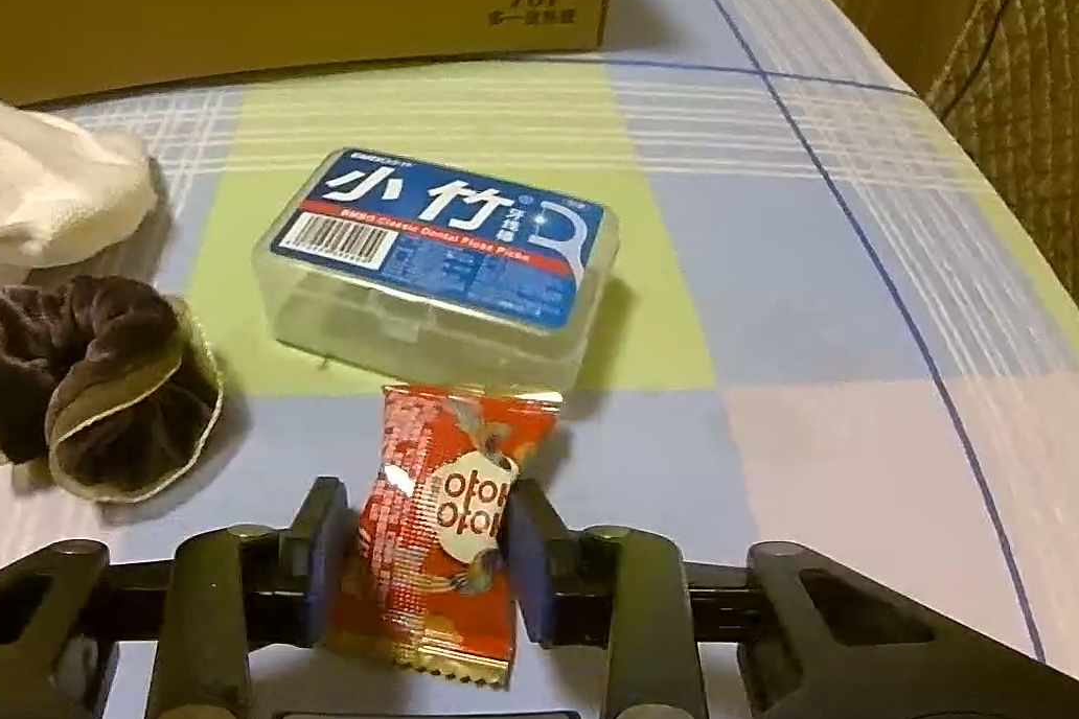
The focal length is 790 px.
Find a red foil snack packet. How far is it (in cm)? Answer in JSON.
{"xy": [423, 595], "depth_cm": 13.2}
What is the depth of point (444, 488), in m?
0.135
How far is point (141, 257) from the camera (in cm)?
23.5
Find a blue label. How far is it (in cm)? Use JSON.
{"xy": [458, 236], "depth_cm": 19.3}
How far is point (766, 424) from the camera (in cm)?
19.1
